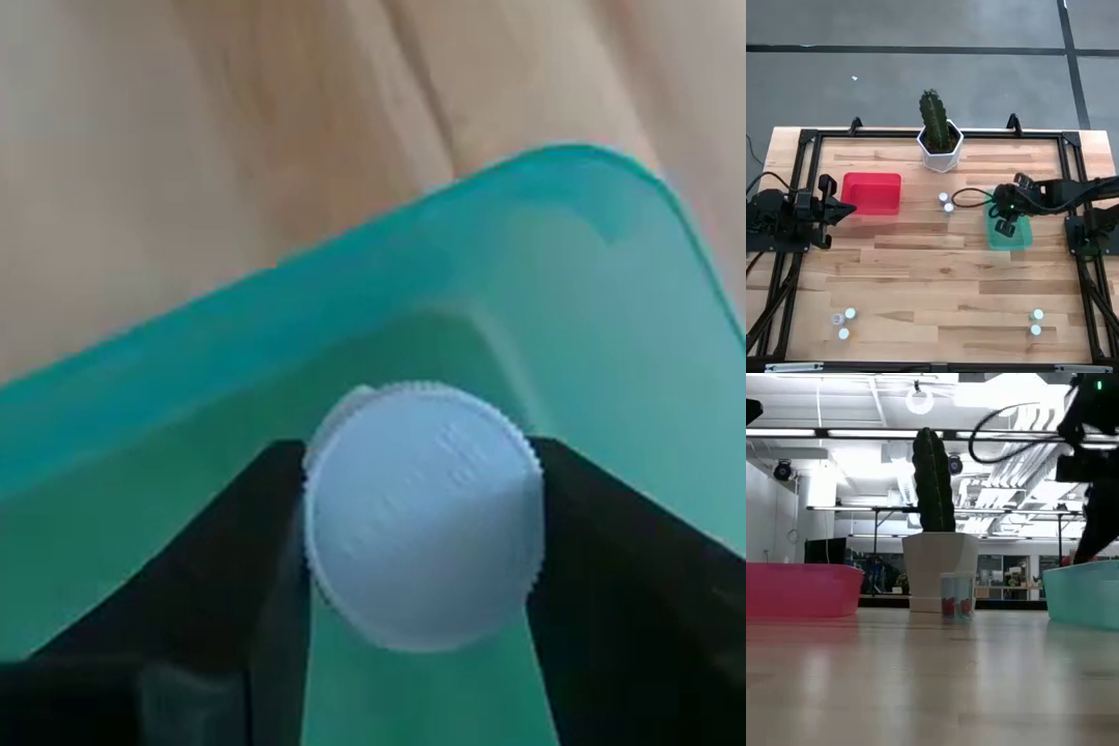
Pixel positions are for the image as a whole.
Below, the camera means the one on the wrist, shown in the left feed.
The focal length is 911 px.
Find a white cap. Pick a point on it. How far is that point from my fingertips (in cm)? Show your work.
Where the fingertips would meet: pixel (429, 482), depth ≈ 10.9 cm
White cap: pixel (422, 515), depth ≈ 9.0 cm
Ahead = object depth - fingertip depth = 9.0 - 10.9 = -1.9 cm
Right of the fingertips ≈ -0.2 cm
Down from the fingertips ≈ 0.0 cm
Total distance = √(ahead² + right² + down²) = √((-1.9)² + (-0.2)² + 0.0²) = 1.9 cm
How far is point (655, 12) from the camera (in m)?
0.213
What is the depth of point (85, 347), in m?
0.179
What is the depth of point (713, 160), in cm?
20.9
